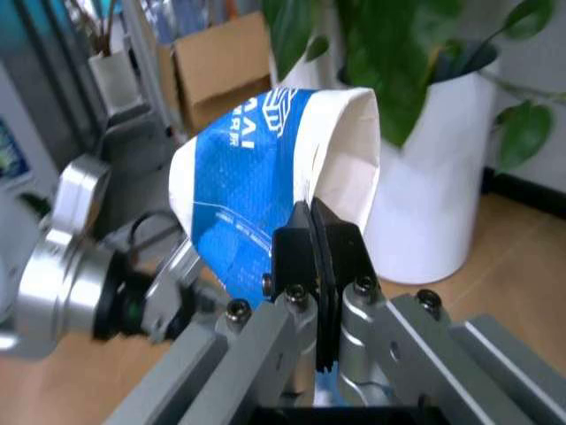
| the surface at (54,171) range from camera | 38.2 inches |
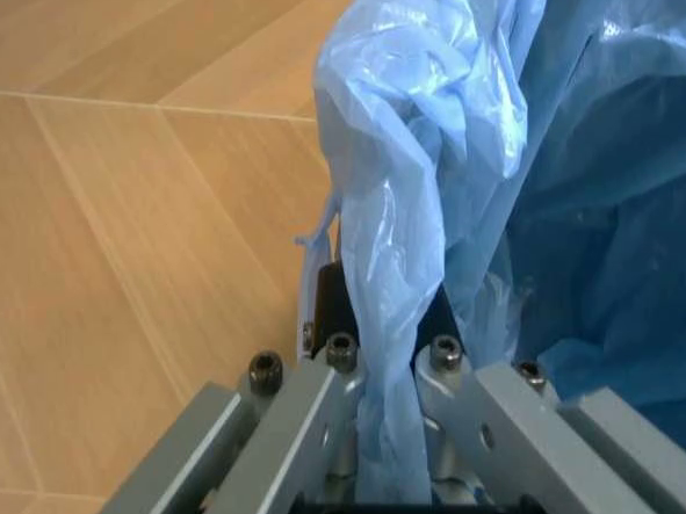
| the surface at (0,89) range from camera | 22.2 inches |
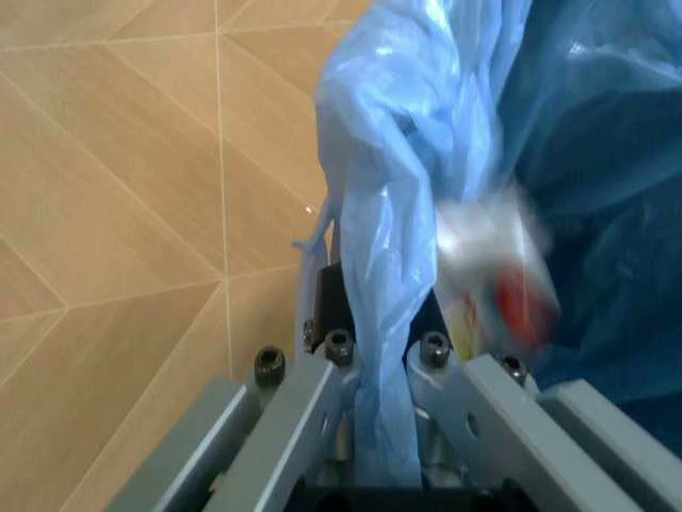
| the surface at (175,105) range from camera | 23.1 inches |
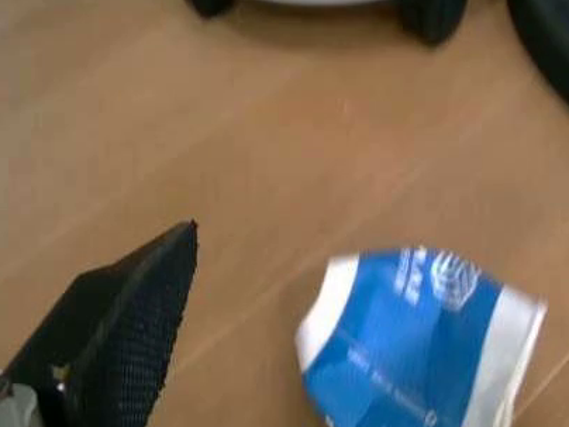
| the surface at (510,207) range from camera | 11.3 inches |
